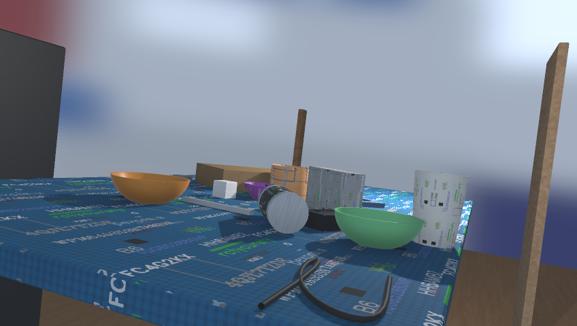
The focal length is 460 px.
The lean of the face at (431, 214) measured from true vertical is 5 deg.
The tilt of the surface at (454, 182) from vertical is 2 deg.
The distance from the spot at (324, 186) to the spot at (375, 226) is 28.6 centimeters.
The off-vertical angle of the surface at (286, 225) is 0 deg.
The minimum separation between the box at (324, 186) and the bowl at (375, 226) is 10.8 centimeters.
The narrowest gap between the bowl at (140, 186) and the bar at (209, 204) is 1.9 centimeters.
